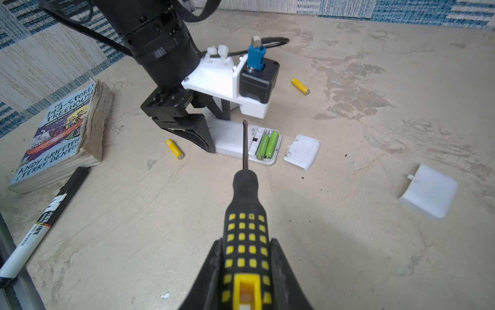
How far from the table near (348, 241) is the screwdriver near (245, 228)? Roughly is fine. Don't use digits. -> One hundred fifty-five millimetres.
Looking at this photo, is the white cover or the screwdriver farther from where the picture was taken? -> The white cover.
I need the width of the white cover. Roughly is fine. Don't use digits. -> Thirty-seven millimetres.
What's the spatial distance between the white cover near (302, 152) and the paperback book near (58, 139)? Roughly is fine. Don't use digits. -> Four hundred five millimetres.
